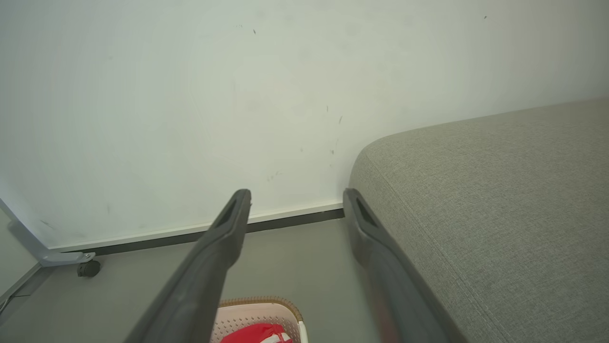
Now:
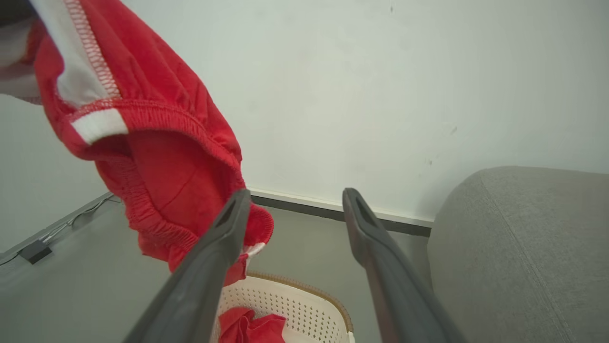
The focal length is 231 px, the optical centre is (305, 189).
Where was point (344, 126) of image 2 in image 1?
[249, 138]
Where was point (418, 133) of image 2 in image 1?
[314, 129]
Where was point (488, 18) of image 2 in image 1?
[337, 23]
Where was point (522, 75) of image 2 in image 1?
[376, 64]
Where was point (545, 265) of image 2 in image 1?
[419, 204]
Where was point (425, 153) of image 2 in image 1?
[325, 145]
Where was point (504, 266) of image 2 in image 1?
[395, 216]
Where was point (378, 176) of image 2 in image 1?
[294, 175]
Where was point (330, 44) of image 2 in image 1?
[212, 67]
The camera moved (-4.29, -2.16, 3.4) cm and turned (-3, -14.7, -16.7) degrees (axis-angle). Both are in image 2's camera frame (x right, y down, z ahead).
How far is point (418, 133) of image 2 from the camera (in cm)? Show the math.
In image 1: (314, 129)
Lens distortion: small
Corrected for the turn = (314, 129) rotated by (3, 14.7, 16.7) degrees = (395, 127)
Shift in x = 395 - 418 = -23 px
Pixels from centre = 395 - 305 = 90 px
Depth = (focal length * move right - pixels from centre * move ahead) / shift = (231 * (-4.29) - 90 * 3.4) / (-23) = (-990.99 - 306) / (-23) = -1296.99 / (-23) = 56.4 cm
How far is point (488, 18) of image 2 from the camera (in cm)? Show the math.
In image 1: (337, 23)
Lens distortion: too large to triangulate
Depth by eye ≈ 41.4 cm
